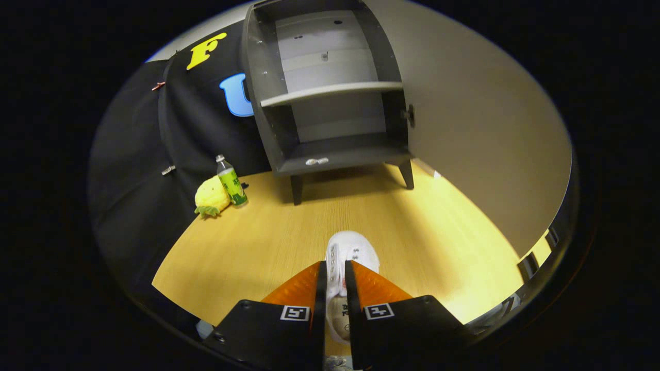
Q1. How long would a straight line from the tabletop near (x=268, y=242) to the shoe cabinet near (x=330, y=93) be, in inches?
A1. 16.2 inches

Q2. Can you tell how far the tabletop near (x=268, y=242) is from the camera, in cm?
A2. 35.0 centimeters

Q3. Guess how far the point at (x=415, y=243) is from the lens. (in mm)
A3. 292 millimeters

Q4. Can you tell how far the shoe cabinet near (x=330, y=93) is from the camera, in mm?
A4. 315 millimeters

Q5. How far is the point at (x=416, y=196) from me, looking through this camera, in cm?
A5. 41.8 centimeters

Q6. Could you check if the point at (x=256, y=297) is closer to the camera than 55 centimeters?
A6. yep

